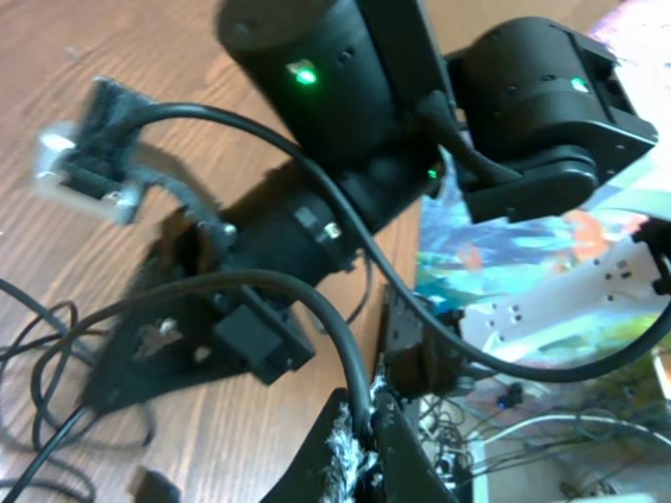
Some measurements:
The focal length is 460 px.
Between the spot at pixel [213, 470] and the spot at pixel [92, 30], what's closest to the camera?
the spot at pixel [213, 470]
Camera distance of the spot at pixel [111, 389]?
approx. 8.5 inches
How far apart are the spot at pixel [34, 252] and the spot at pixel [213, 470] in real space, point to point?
approx. 10.2 inches
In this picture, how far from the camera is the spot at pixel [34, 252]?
approx. 17.1 inches
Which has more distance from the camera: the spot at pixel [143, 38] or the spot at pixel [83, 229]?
the spot at pixel [143, 38]
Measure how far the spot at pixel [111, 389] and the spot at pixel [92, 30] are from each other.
approx. 21.5 inches
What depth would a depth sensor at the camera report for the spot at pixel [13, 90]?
approx. 19.4 inches
